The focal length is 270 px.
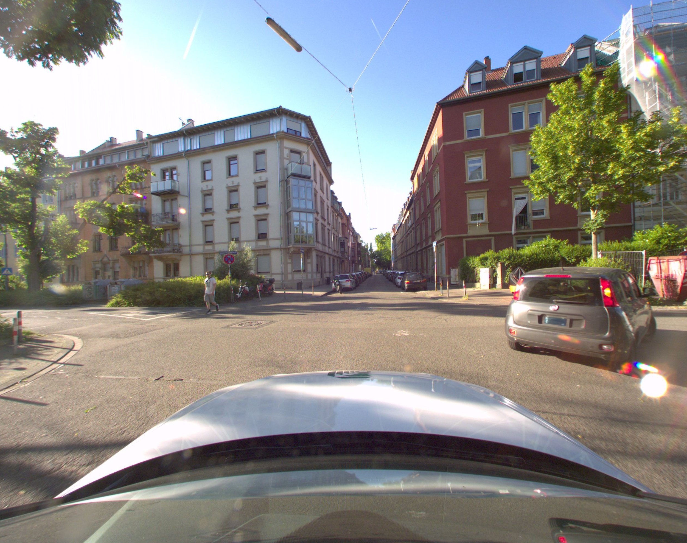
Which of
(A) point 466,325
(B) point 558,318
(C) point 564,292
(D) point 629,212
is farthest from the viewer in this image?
(D) point 629,212

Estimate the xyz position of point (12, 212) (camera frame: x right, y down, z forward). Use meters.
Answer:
(-23.21, -4.07, 18.86)

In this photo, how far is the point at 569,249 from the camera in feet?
49.6

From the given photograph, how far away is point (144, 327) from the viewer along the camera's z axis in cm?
907

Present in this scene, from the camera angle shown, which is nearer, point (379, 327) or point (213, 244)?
point (379, 327)

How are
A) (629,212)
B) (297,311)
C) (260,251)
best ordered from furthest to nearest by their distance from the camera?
(260,251) → (629,212) → (297,311)

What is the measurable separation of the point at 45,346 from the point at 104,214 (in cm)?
1995

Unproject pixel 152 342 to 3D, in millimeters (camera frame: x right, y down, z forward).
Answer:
(-4833, 1782, 6810)

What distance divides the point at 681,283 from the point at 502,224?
11331mm

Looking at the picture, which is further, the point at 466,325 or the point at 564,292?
the point at 466,325

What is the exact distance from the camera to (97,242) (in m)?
33.5

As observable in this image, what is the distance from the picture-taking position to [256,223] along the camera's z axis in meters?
26.1

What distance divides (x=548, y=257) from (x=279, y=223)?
20958mm

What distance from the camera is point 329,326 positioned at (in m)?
7.52

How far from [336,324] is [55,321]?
12480 mm

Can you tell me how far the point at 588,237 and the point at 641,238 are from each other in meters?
7.87

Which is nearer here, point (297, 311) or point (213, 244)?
point (297, 311)

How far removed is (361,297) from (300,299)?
4091mm

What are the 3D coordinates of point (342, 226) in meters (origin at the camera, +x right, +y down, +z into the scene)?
(-0.18, -8.19, 49.46)

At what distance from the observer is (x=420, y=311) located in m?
9.60

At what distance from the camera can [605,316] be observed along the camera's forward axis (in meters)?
3.69

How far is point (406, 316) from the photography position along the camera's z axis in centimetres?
871

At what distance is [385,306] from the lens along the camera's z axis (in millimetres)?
11459
